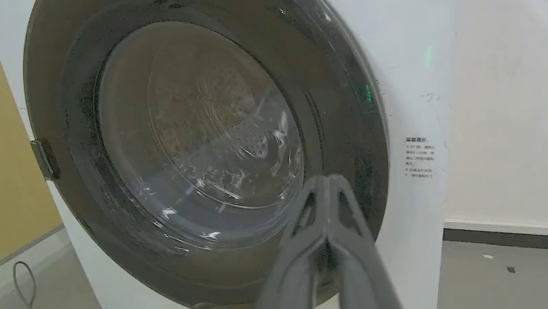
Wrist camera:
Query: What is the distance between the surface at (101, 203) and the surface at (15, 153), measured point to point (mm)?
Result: 761 millimeters
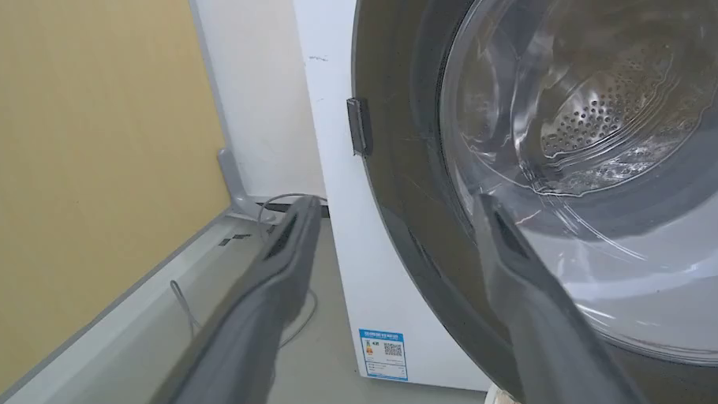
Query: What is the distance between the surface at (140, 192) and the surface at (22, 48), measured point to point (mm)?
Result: 351 millimeters
